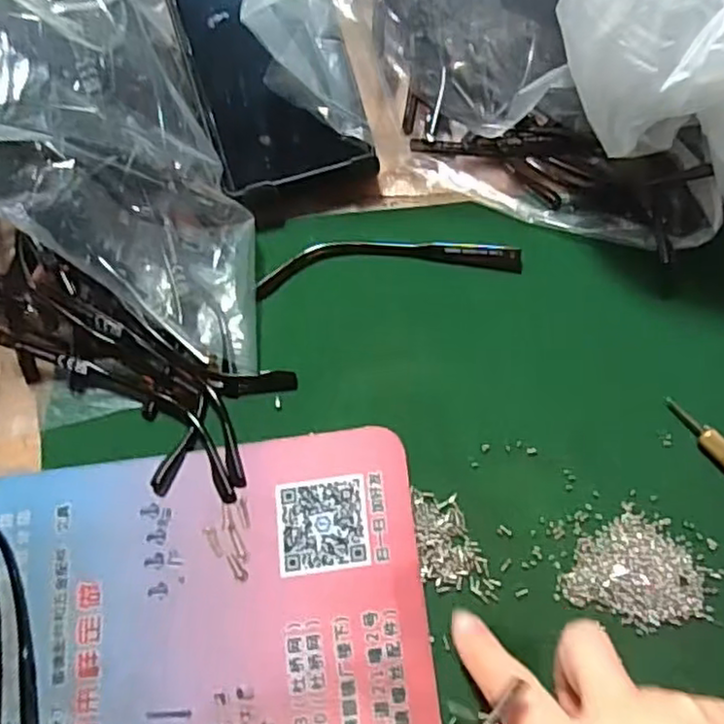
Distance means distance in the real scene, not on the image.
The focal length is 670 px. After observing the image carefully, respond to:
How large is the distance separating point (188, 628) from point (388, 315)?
16.1 cm

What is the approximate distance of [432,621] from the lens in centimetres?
27.7

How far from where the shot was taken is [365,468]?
11.77 inches

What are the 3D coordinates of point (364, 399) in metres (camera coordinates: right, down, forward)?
(0.002, 0.018, 0.312)

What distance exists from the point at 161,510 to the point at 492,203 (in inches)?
8.45

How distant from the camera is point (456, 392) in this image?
307 mm

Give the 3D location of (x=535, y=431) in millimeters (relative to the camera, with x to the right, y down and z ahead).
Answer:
(79, 32, 299)

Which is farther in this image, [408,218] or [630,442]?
[408,218]

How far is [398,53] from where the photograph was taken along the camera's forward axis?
34.7cm

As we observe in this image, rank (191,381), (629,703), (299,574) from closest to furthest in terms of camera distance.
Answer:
1. (629,703)
2. (299,574)
3. (191,381)

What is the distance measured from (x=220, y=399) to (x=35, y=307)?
9.8cm

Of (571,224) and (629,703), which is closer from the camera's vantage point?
(629,703)

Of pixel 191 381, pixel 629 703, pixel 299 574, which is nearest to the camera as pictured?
pixel 629 703

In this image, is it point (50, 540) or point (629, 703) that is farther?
point (50, 540)

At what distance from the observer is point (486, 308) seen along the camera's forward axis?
1.037 ft

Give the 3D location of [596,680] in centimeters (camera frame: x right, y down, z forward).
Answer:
(8.2, 11.2, 23.2)

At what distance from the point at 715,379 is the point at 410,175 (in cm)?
17.9

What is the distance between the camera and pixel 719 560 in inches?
10.82

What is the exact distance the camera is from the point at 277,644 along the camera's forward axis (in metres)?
0.280

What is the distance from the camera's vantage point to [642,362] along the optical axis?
303mm

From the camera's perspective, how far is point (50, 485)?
0.314m

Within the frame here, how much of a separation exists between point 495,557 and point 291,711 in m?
0.103

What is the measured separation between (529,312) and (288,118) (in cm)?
15.1
